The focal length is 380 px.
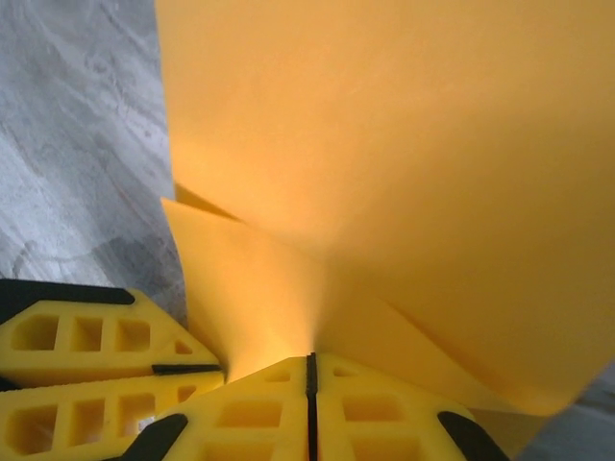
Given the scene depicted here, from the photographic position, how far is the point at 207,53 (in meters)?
0.082

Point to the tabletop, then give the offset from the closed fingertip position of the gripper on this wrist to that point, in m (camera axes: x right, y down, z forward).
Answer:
[78, 115], offset (-0.084, -0.077, 0.041)

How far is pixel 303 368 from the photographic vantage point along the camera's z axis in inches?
3.20

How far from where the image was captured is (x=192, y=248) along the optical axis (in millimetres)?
111

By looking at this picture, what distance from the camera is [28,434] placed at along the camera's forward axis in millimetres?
93

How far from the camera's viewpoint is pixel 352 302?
8.0cm

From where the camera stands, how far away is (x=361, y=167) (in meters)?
0.068

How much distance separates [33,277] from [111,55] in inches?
9.54

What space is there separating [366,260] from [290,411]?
31 mm

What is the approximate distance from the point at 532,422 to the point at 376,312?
32mm

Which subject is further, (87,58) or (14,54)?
(14,54)

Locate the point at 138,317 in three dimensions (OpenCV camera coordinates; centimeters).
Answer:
(-5.4, 2.8, 11.9)

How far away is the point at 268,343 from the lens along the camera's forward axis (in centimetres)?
10.5

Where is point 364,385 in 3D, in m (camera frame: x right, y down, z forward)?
(0.011, 0.030, 0.073)

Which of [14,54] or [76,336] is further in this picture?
[14,54]

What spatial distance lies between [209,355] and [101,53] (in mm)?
99

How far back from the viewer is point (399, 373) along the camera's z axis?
77 millimetres

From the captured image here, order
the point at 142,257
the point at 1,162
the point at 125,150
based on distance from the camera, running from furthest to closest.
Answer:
the point at 1,162, the point at 142,257, the point at 125,150
